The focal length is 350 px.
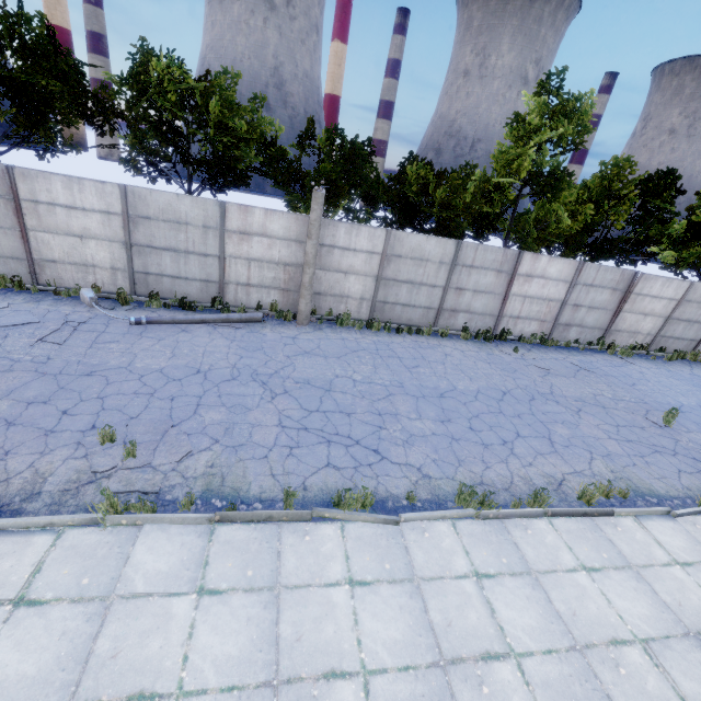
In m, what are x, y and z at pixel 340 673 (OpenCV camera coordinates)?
(-0.12, 3.71, 4.03)

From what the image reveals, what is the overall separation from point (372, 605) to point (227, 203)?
39.0ft

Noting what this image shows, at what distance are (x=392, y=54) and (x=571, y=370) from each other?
289ft

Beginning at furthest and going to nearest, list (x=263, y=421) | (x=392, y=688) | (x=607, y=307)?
(x=607, y=307) → (x=263, y=421) → (x=392, y=688)

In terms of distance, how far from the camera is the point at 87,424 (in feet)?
22.2

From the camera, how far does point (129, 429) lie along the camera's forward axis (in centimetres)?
681

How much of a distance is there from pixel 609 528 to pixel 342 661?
5684 millimetres

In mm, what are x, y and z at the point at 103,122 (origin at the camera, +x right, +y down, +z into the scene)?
(-9827, -9086, 13945)

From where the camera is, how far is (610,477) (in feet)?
26.7

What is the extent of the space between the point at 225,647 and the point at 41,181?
1355 centimetres

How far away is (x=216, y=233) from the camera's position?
1221cm

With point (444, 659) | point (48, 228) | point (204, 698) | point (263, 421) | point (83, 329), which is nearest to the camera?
point (204, 698)

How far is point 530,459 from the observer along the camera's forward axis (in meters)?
8.20

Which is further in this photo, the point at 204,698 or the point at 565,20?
the point at 565,20

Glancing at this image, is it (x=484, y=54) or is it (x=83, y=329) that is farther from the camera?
(x=484, y=54)

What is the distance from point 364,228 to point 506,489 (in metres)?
9.67

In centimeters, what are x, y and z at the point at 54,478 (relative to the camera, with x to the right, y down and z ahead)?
(-476, 205, 563)

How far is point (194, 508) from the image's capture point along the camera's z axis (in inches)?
219

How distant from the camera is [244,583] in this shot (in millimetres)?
4715

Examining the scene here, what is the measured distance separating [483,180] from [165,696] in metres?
18.7

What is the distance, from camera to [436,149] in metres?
77.5

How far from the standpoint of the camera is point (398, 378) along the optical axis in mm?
10641

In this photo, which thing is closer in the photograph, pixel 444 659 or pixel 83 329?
pixel 444 659
